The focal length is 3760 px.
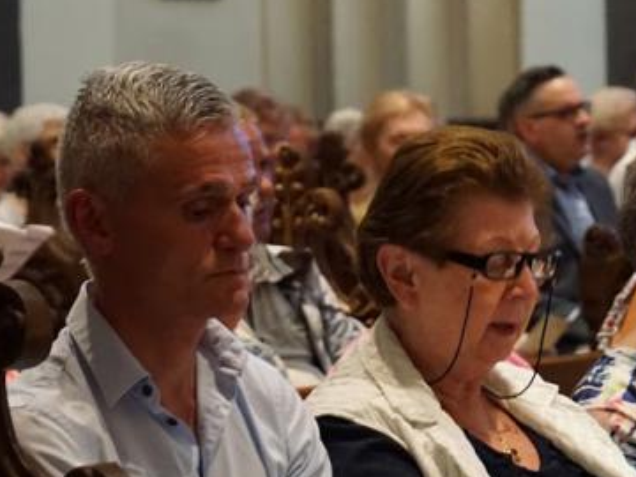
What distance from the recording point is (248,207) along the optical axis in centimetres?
511

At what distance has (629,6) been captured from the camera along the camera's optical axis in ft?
61.1

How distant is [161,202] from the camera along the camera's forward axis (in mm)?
5006

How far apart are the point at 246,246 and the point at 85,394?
12.7 inches

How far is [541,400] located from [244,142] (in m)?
1.03

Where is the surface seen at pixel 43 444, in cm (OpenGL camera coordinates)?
(-34, -26, -472)

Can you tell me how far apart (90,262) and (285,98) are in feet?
77.2

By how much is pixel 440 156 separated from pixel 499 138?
104 millimetres

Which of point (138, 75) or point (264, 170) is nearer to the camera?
point (138, 75)

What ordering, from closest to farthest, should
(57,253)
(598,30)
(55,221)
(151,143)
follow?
(151,143) < (57,253) < (55,221) < (598,30)

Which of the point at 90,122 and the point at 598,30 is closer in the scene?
the point at 90,122

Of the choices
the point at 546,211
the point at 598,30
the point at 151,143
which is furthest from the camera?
the point at 598,30

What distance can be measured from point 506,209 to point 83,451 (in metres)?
1.10

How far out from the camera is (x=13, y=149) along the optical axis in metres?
16.8

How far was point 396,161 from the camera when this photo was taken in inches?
229

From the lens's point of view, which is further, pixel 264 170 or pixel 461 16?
pixel 461 16

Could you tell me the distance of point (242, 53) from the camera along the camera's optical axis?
26117 mm

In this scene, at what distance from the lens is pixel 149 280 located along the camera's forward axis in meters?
4.99

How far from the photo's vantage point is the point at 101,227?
5.04m

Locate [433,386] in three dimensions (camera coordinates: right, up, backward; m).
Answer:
(0.18, -0.22, -5.70)

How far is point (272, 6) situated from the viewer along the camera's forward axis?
2847 cm

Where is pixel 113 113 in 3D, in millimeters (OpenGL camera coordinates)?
(-274, 167, -5058)

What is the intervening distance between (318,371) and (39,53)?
46.5ft
